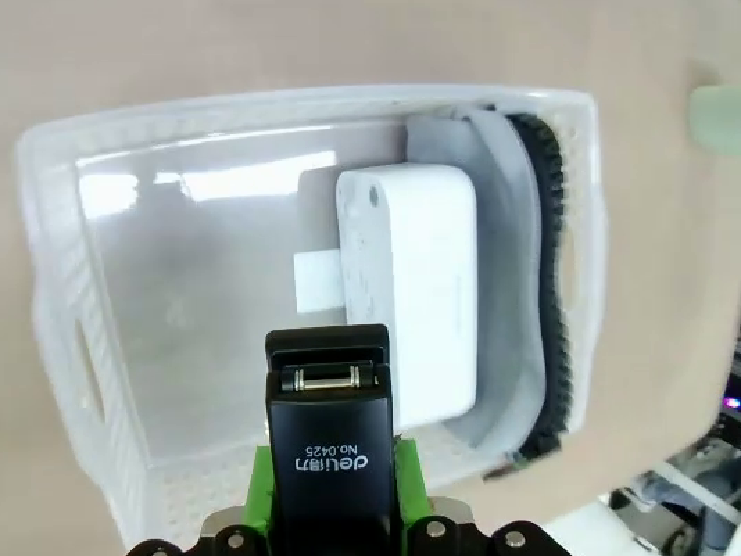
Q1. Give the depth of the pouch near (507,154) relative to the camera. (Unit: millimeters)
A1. 208 mm

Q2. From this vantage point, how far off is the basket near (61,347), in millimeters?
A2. 189 mm

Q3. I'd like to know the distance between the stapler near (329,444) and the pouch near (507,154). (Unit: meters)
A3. 0.170 m

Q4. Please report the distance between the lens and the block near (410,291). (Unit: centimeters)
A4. 22.7 cm

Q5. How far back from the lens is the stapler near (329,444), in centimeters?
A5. 11.4 cm

